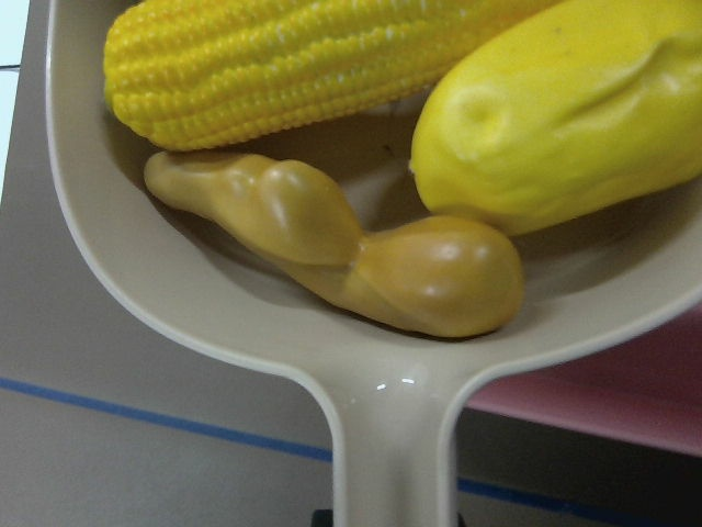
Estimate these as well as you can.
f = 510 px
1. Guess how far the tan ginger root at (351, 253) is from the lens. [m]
Close to 0.145m.
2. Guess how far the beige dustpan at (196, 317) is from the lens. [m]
Close to 0.140m.
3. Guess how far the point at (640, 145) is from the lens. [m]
Close to 0.116m.
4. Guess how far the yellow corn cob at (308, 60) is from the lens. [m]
Close to 0.137m.
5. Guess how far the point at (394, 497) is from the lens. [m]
Close to 0.121m.
